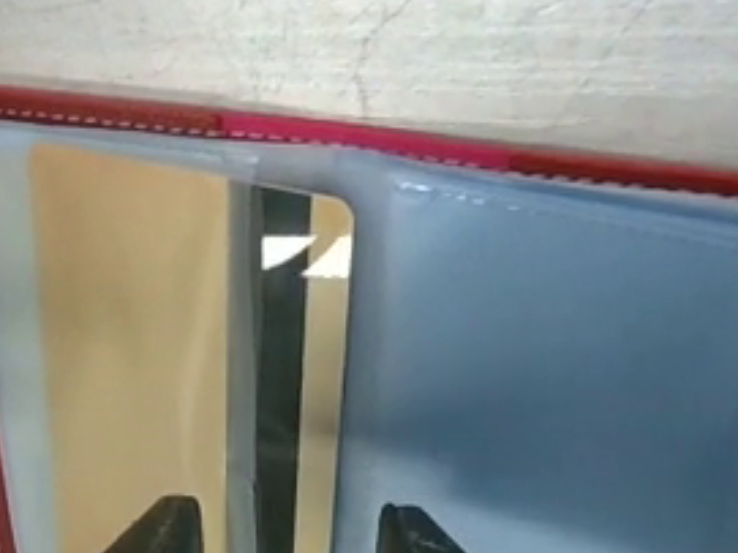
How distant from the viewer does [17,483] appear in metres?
0.20

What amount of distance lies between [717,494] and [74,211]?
0.343 feet

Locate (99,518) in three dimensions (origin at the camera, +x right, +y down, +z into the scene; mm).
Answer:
(-50, 45, 193)

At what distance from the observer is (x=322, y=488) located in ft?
0.55

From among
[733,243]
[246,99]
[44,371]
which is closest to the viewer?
[733,243]

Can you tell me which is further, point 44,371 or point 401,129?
point 44,371

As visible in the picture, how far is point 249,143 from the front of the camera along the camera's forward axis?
0.16m

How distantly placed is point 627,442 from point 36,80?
10.5 cm

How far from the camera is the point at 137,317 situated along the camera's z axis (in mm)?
172

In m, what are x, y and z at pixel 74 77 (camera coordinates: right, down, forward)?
(-0.045, -0.030, 0.167)

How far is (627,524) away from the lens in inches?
5.92

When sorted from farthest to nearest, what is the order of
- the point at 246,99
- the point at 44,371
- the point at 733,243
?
the point at 44,371
the point at 246,99
the point at 733,243

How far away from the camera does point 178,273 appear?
166mm

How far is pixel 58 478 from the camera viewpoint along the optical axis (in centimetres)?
19.4

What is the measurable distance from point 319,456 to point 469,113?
5.8cm

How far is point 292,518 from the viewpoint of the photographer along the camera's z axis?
17.3 centimetres

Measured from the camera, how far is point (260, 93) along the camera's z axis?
156mm

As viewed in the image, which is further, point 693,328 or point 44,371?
point 44,371

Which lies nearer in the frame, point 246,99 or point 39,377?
point 246,99

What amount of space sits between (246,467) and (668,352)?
0.07 meters

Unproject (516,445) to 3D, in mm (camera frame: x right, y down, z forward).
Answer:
(21, 24, 153)

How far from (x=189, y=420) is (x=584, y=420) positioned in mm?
65

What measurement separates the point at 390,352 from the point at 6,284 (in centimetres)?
7.0
